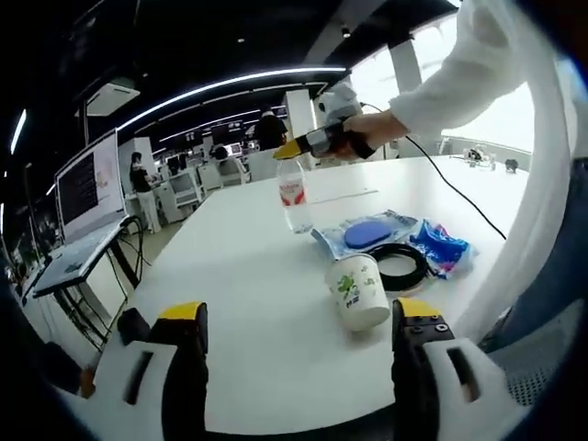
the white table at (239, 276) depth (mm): 340
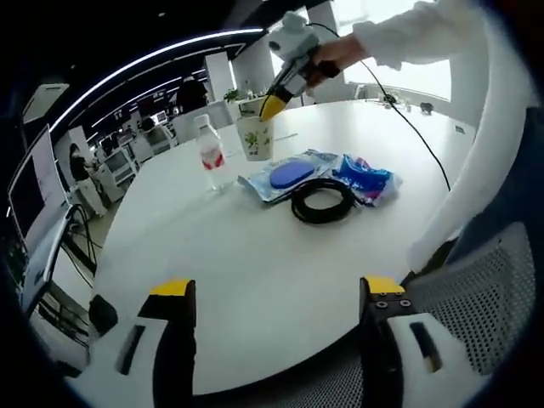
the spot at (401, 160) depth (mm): 387
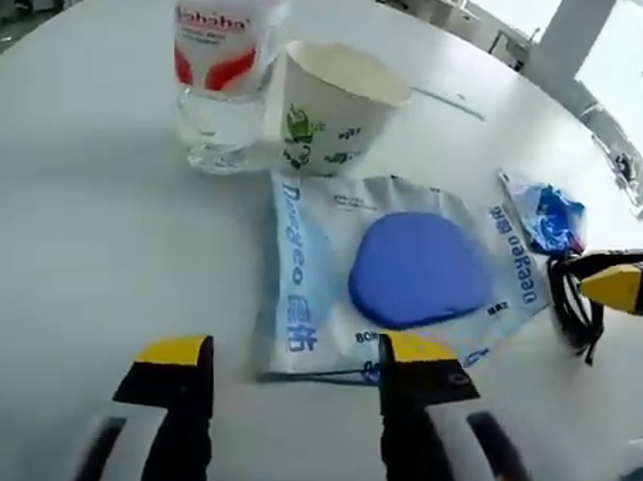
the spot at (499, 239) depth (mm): 209
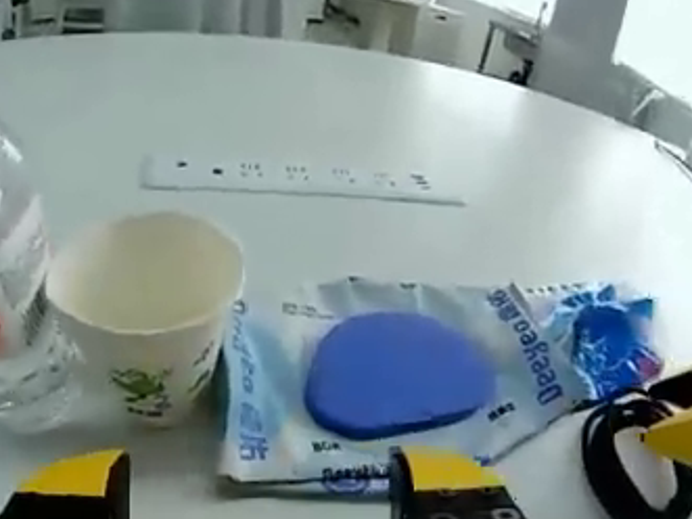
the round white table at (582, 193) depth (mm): 550
